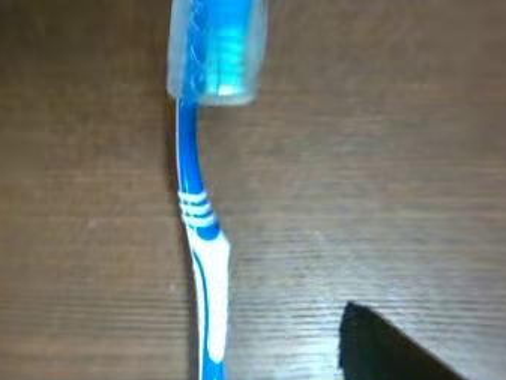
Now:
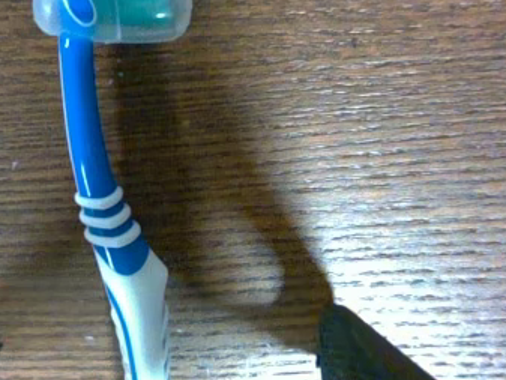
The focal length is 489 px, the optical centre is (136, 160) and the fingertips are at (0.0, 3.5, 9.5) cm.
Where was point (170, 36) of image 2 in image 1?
[248, 105]
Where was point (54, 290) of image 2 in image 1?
[153, 254]
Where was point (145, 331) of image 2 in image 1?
[216, 279]
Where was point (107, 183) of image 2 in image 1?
[199, 184]
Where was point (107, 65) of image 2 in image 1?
[204, 124]
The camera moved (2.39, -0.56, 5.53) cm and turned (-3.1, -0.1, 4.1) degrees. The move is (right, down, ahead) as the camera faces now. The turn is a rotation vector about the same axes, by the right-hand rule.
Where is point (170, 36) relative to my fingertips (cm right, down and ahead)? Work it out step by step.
Match in image 1: (248, 105)
Lens distortion: small
Corrected for the turn = (248, 105) rotated by (3.1, 0.1, -4.1) degrees = (245, 70)
Disparity in x = 245 - 170 = 75 px
Pixels from centre = 245 - 136 = 109 px
Depth = (focal length * move right - pixels from centre * move ahead) / disparity = (489 * 2.39 - 109 * 5.53) / 75 = (1168.71 - 602.77) / 75 = 565.94 / 75 = 7.5 cm
Right of the camera = (x - centre x) * depth / focal length = (170 - 136) * 7.5 / 489 = 0.5 cm
Down from the camera = (y - centre y) * depth / focal length = (36 - 160) * 7.5 / 489 = -1.9 cm
From the fingertips = (right, down, depth) - fingertips = (0.5, -1.9, 7.5) - (0.0, 3.5, 9.5) = (0.5, -5.4, -2.0) cm
If I closed now, would that point be between the fingertips? no
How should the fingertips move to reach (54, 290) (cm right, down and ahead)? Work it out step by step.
Match in image 1: (153, 254)
Lens distortion: small
Corrected for the turn = (153, 254) rotated by (3.1, 0.1, -4.1) degrees = (159, 225)
Disparity in x = 159 - 54 = 105 px
Pixels from centre = 159 - 136 = 23 px
Depth = (focal length * move right - pixels from centre * move ahead) / disparity = (489 * 2.39 - 23 * 5.53) / 105 = (1168.71 - 127.19) / 105 = 1041.52 / 105 = 9.9 cm
Right of the camera = (x - centre x) * depth / focal length = (54 - 136) * 9.9 / 489 = -1.7 cm
Down from the camera = (y - centre y) * depth / focal length = (290 - 160) * 9.9 / 489 = 2.6 cm
From the fingertips = (right, down, depth) - fingertips = (-1.7, 2.6, 9.9) - (0.0, 3.5, 9.5) = (-1.7, -0.9, 0.4) cm
If I closed now, would that point be between the fingertips? maybe
